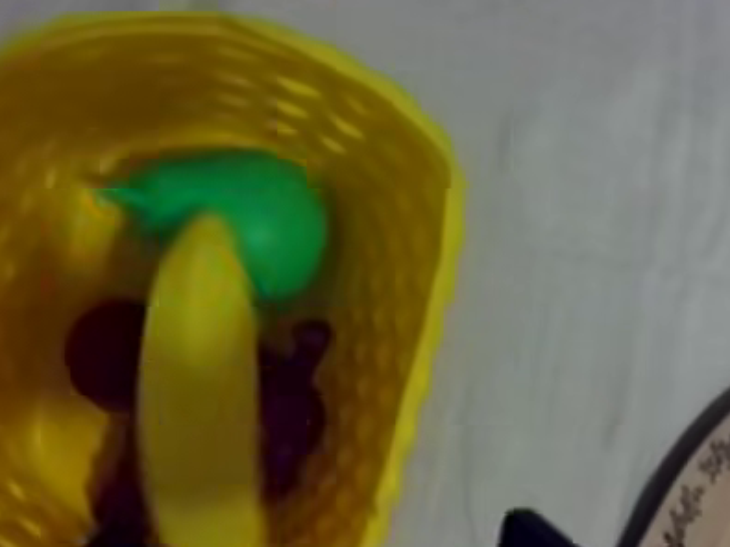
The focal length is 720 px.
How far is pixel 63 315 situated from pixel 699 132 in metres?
0.359

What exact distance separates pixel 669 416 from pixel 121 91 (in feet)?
1.080

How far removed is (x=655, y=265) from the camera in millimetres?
376

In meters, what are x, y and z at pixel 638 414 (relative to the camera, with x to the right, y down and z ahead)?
(0.153, 0.077, 0.372)

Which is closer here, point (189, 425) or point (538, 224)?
point (189, 425)

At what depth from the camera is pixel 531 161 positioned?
1.220 ft

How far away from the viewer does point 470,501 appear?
0.363m

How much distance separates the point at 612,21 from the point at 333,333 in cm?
24.4

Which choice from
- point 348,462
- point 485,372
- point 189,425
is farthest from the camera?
point 485,372

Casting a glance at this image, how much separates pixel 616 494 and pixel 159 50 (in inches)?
12.69

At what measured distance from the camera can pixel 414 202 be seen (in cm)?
26.8

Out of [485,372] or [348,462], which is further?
[485,372]

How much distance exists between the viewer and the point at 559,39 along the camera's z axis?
0.375m

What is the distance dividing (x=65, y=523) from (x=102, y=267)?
121 mm

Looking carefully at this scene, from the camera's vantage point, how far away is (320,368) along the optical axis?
0.309m

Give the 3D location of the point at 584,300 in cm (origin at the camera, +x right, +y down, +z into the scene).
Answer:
(11.8, 1.4, 37.2)

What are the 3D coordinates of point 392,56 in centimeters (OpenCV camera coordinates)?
(1.6, -11.4, 36.5)

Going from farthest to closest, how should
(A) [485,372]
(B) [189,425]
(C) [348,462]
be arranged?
(A) [485,372] → (C) [348,462] → (B) [189,425]

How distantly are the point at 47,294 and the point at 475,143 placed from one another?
0.744 ft

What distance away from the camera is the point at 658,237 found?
37.7 cm

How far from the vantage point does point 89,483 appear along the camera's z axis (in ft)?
0.981

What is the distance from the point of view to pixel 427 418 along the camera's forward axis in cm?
36.4
